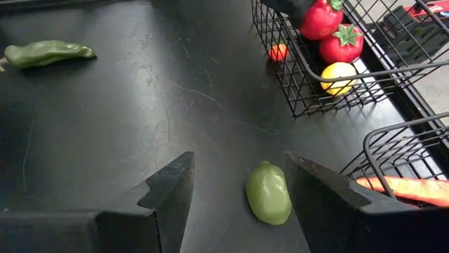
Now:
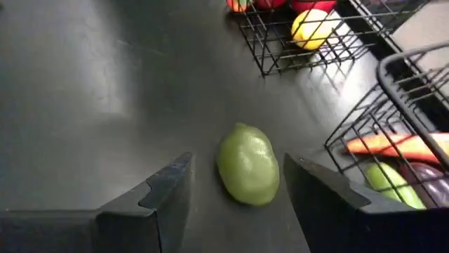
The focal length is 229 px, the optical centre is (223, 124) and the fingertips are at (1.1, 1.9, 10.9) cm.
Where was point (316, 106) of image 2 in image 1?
[336, 144]
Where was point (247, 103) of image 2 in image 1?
[276, 141]
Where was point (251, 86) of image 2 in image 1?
[283, 127]
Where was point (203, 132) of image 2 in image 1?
[236, 163]
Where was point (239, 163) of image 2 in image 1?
[263, 193]
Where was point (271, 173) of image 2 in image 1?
[285, 202]
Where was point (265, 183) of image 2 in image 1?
[281, 209]
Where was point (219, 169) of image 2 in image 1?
[247, 196]
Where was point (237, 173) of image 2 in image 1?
[260, 201]
